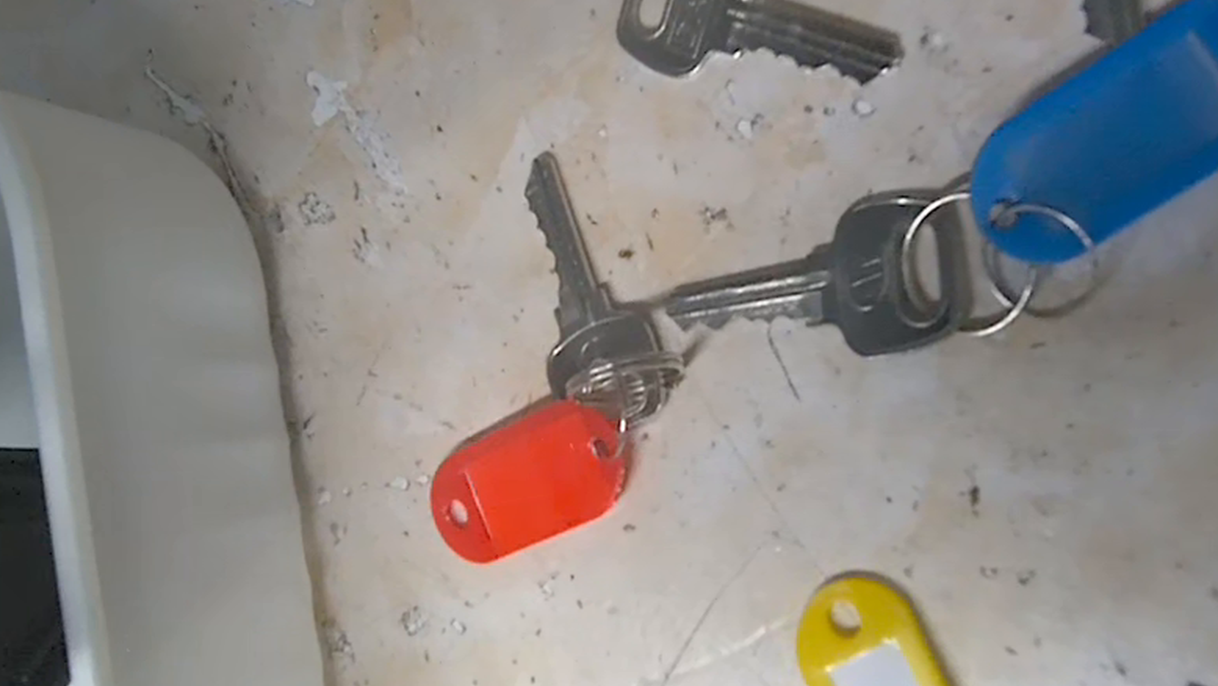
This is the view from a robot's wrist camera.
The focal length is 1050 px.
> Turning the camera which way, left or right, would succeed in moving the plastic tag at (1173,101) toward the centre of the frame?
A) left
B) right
B)
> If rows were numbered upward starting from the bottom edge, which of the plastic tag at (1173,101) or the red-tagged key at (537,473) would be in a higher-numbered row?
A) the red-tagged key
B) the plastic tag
B)
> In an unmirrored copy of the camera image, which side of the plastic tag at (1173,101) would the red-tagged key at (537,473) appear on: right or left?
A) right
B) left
B)
